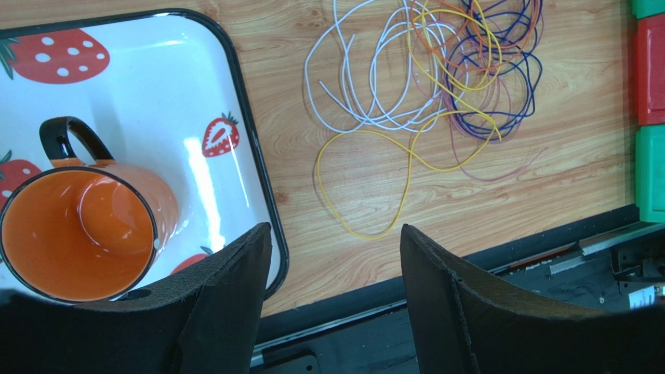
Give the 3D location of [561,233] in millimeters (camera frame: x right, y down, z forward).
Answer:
(297, 57, 443)

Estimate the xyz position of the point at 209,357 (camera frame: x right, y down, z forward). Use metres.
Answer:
(-0.029, 0.038, 0.077)

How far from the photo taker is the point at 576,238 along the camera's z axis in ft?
1.49

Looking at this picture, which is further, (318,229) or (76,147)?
(318,229)

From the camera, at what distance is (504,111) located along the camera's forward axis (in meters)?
0.38

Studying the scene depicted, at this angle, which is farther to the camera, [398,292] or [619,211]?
[619,211]

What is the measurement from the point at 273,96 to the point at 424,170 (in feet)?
0.57

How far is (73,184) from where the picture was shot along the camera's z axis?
0.829 ft

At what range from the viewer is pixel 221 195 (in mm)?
312

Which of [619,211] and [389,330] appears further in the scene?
[619,211]

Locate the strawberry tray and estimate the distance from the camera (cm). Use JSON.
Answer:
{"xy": [156, 70], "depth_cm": 28.5}

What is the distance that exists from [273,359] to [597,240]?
0.44 meters

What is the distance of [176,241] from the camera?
1.009ft

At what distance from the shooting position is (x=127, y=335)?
0.05m

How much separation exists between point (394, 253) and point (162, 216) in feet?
0.77

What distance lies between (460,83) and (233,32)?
0.23m

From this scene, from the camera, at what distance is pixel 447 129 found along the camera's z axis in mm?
366

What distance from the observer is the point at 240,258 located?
10.1cm
